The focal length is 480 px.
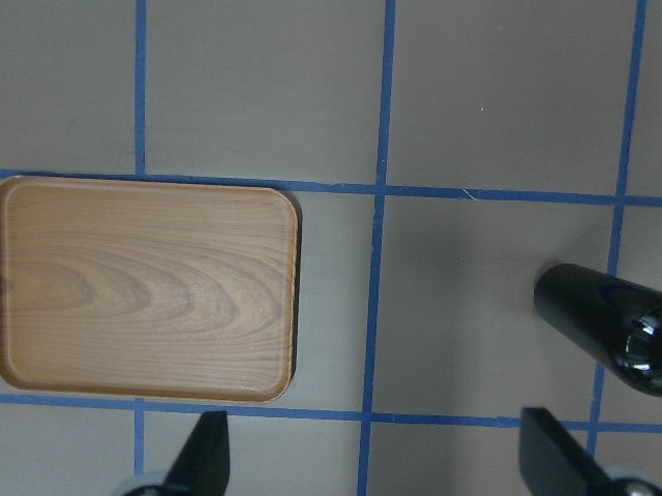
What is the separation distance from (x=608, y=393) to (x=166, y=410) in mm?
473

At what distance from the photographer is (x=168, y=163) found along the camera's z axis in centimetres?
48.6

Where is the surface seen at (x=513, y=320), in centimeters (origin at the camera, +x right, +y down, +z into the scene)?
(18.8, 7.4, 50.3)

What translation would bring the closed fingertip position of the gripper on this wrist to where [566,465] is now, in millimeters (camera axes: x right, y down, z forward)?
(45, -5, -43)

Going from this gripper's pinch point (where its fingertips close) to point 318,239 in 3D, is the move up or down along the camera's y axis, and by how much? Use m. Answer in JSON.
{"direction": "up", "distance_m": 0.068}

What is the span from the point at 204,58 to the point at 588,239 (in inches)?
16.90

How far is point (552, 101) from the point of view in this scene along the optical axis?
18.82 inches

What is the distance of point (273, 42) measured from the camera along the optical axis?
18.64 inches

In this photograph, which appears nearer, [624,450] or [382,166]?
[382,166]

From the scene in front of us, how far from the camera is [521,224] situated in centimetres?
49.2

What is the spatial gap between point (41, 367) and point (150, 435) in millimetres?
136

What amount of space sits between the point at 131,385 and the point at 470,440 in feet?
1.203

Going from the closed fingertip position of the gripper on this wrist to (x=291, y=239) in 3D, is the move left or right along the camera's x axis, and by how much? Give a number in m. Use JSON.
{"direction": "left", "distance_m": 0.056}

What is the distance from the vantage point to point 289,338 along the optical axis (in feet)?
1.650

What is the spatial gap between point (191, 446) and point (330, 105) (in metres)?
0.406

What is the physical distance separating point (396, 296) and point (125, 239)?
0.286 meters

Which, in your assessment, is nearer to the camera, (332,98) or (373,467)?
(332,98)

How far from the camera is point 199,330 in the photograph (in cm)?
50.3

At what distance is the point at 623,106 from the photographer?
0.478m

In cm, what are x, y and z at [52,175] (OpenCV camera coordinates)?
(-28.7, -7.6, 48.8)

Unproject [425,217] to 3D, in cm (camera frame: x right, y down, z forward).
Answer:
(9.4, -3.3, 49.1)

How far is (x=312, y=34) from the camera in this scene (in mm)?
472

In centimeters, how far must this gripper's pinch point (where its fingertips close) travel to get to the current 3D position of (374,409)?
37.2

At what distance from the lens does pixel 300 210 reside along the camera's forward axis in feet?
1.610
